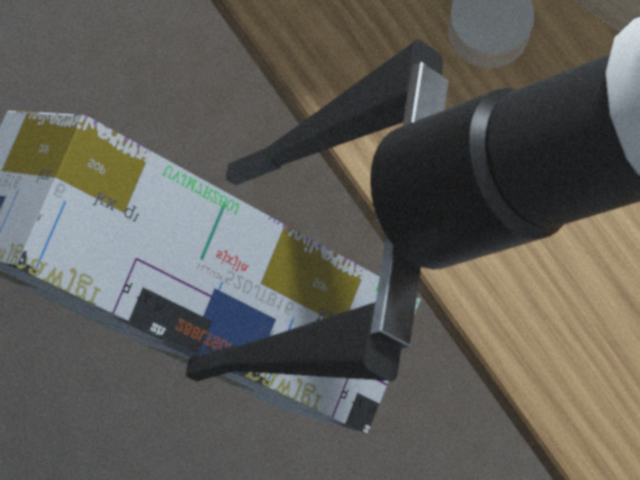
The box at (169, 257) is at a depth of 0.7 m.
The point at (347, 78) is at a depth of 0.9 m.
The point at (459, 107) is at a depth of 0.6 m.
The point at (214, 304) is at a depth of 0.8 m.
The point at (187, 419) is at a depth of 1.6 m.
